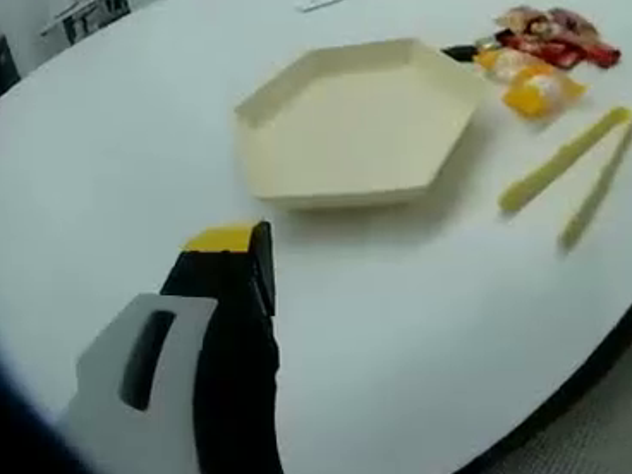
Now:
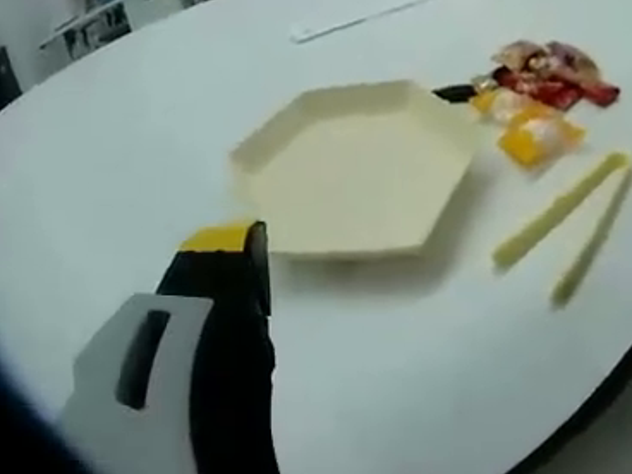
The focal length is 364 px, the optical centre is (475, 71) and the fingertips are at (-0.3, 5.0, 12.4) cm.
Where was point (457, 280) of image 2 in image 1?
[463, 225]
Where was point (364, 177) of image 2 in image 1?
[370, 127]
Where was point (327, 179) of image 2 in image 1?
[332, 130]
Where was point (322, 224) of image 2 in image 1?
[327, 172]
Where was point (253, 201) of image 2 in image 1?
[257, 155]
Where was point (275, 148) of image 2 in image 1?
[280, 104]
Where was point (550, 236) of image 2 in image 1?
[555, 183]
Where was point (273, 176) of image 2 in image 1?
[278, 130]
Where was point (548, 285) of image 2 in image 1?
[554, 231]
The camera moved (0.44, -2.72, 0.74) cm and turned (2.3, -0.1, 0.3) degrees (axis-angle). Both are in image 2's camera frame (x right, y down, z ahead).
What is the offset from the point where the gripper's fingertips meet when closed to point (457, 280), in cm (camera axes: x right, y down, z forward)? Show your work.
Same point in image 1: (463, 225)
Lens distortion: too large to triangulate
Depth: about 20.4 cm
Right of the camera: about -1.1 cm
Down from the camera: about 13.3 cm
From the fingertips = (right, down, depth) - fingertips = (-1.1, 13.3, 20.4) - (-0.3, 5.0, 12.4) = (-0.8, 8.3, 8.0) cm
Between the fingers? no
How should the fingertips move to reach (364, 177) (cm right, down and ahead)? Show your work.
Same point in image 1: (370, 127)
Lens distortion: too large to triangulate
Depth: about 27.8 cm
Right of the camera: about -9.0 cm
Down from the camera: about 8.7 cm
From the fingertips = (right, down, depth) - fingertips = (-9.0, 8.7, 27.8) - (-0.3, 5.0, 12.4) = (-8.7, 3.7, 15.4) cm
Between the fingers? no
